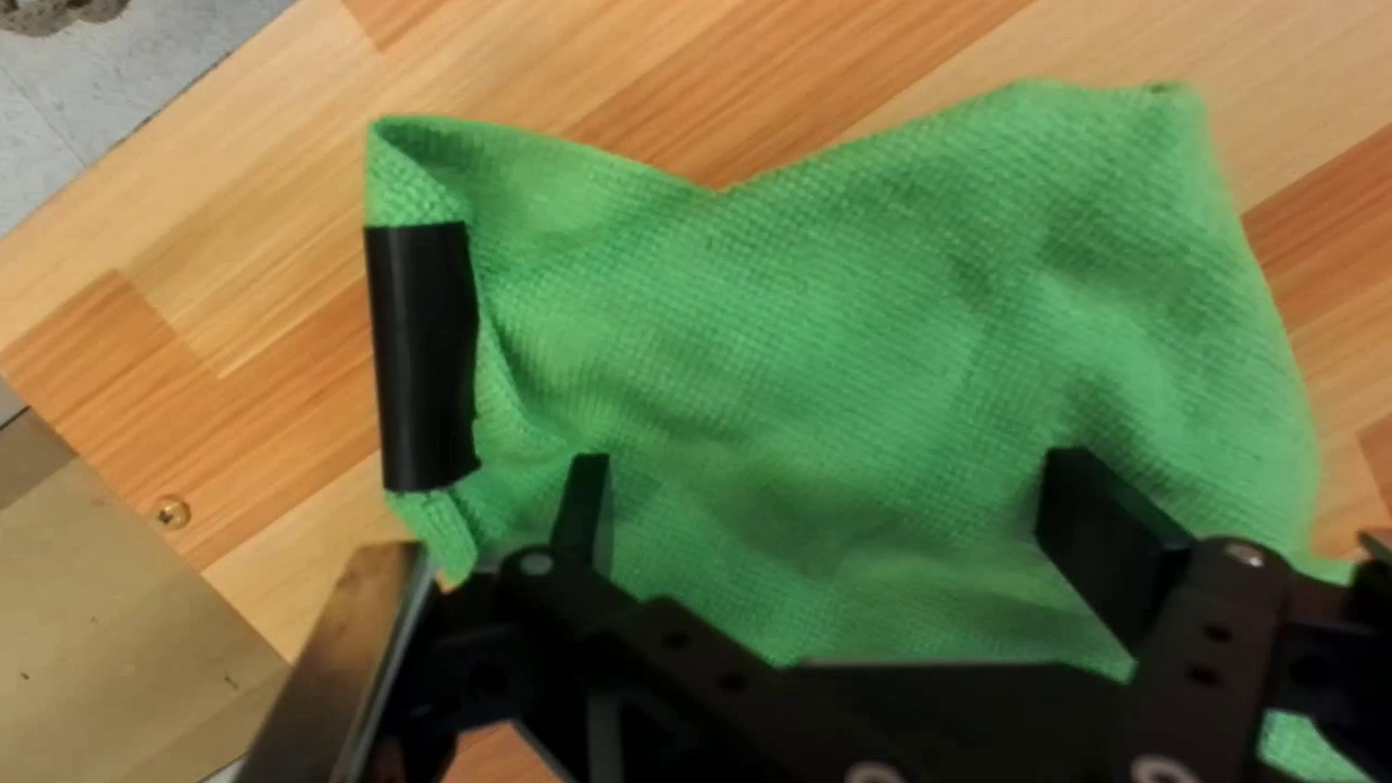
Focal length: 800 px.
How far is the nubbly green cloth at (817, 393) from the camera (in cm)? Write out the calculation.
Physical size ≈ 15.2 cm
Edges: (476, 413), (1296, 367)
Size in pixels = sqrt((1296 - 476)^2 + (413 - 367)^2) = 821 px
Distance from the camera = focal length * physical size / size in pixels = 800 * 15.2 / 821 = 14.8 cm
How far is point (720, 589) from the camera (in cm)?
17.2
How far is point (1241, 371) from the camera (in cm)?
14.4
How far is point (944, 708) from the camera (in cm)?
8.9
